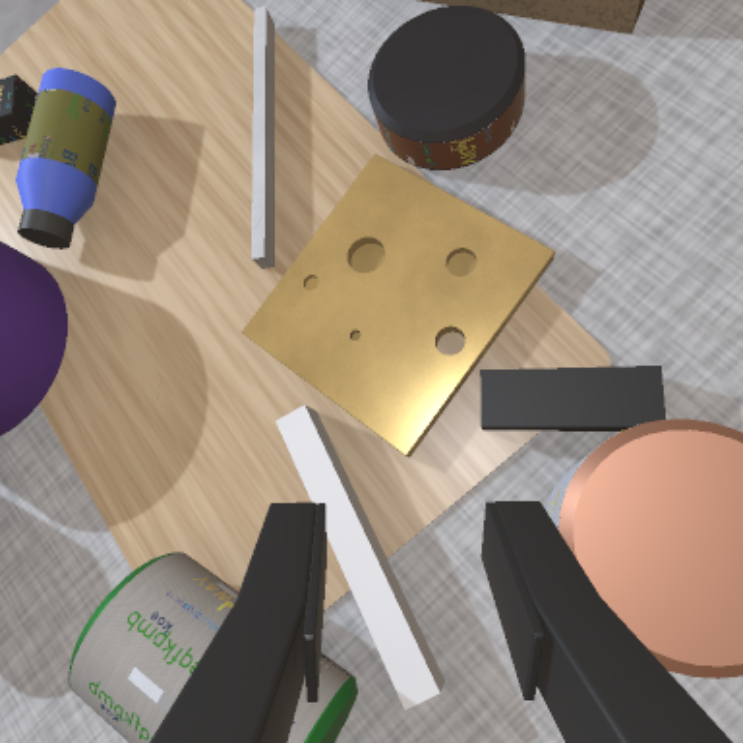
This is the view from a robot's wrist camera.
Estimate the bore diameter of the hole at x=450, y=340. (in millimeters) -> approx. 16 mm
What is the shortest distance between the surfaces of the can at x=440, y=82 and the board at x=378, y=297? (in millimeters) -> approx. 6 mm
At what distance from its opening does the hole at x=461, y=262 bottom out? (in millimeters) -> approx. 6 mm
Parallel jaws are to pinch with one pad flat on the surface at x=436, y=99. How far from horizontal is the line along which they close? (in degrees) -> approx. 90°
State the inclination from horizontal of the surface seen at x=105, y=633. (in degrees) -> approx. 9°
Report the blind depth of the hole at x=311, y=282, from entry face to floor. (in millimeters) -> approx. 4 mm
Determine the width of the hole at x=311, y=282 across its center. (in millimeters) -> approx. 9 mm
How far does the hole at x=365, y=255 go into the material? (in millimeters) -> approx. 8 mm
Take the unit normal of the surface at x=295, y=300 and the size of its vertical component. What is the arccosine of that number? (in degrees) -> approx. 0°
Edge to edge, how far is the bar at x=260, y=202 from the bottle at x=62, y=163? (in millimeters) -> approx. 100 mm
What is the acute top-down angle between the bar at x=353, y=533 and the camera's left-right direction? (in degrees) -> approx. 63°
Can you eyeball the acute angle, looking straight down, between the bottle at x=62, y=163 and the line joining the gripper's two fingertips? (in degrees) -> approx. 83°
